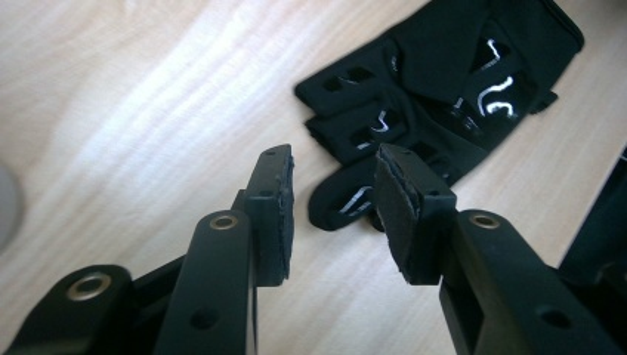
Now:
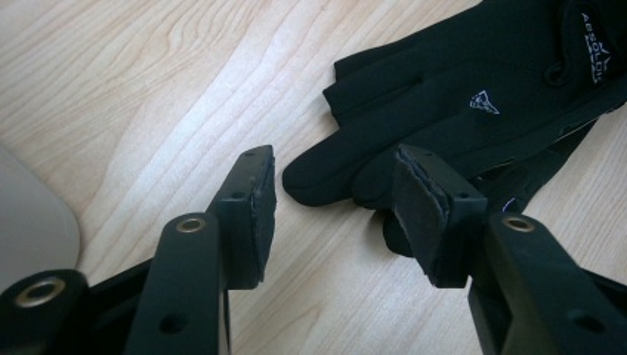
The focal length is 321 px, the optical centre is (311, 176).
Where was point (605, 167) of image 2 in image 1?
[531, 164]
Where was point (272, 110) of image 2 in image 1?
[227, 87]
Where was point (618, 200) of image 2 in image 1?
[538, 193]
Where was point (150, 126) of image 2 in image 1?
[100, 94]
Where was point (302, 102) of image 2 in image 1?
[258, 82]
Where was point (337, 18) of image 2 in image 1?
[300, 0]
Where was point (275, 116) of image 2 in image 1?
[230, 93]
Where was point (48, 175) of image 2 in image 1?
out of view
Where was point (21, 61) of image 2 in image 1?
out of view
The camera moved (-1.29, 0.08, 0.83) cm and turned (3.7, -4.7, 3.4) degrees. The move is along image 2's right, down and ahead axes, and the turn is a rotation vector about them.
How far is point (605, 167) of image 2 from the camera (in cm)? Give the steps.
Same point in image 1: (531, 164)
Lens distortion: small
Corrected for the turn = (531, 164) rotated by (-3.7, 4.7, -3.4) degrees = (571, 170)
Disparity in x = 571 - 605 = -34 px
Pixels from centre = 571 - 311 = 260 px
Depth = (focal length * move right - pixels from centre * move ahead) / disparity = (321 * (-1.29) - 260 * 0.83) / (-34) = (-414.09 - 215.8) / (-34) = -629.89 / (-34) = 18.5 cm
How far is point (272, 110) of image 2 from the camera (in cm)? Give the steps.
Same point in image 1: (227, 87)
Lens distortion: small
Corrected for the turn = (227, 87) rotated by (-3.7, 4.7, -3.4) degrees = (251, 115)
Disparity in x = 251 - 272 = -21 px
Pixels from centre = 251 - 311 = -60 px
Depth = (focal length * move right - pixels from centre * move ahead) / disparity = (321 * (-1.29) - (-60) * 0.83) / (-21) = (-414.09 - (-49.8)) / (-21) = -364.29 / (-21) = 17.3 cm
